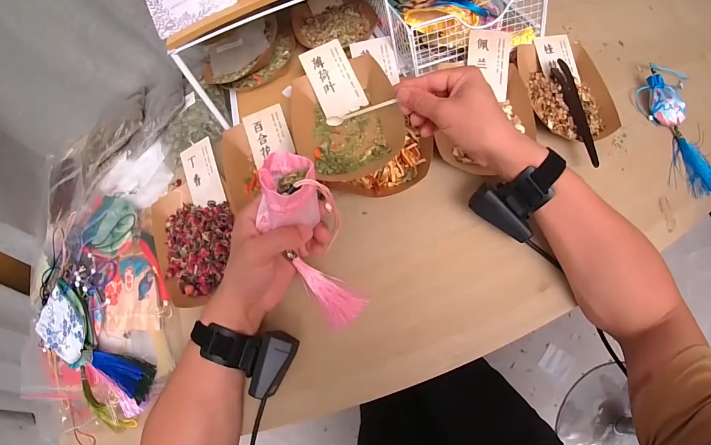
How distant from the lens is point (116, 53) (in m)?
0.488

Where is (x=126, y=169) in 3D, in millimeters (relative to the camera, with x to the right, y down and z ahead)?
(-354, -78, 497)

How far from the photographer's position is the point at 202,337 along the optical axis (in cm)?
32.2

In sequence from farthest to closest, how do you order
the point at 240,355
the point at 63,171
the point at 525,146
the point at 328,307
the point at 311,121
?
the point at 63,171 → the point at 311,121 → the point at 328,307 → the point at 240,355 → the point at 525,146

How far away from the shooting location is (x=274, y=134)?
1.527 feet

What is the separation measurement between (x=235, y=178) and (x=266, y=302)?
16.5 centimetres

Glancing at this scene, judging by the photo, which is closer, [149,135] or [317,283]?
[317,283]

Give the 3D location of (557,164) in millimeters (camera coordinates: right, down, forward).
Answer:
(181, -50, 296)

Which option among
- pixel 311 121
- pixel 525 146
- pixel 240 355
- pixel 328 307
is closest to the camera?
pixel 525 146

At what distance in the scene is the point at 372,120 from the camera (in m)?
0.428

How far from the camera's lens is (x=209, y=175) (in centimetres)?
44.4

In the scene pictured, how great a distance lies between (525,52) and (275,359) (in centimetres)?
48.9

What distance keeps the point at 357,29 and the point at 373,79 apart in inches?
5.24

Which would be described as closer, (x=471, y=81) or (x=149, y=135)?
(x=471, y=81)

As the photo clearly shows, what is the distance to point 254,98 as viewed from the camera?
0.496 meters

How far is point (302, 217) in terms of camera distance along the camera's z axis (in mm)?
331

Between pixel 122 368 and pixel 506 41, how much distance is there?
24.37 inches

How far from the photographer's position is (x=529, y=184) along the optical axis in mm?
304

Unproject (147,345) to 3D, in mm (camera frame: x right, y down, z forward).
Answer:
(-250, 150, 383)

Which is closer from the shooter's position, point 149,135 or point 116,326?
point 116,326

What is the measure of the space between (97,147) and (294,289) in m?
0.405

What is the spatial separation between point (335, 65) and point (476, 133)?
220mm

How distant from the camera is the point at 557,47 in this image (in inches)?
16.92
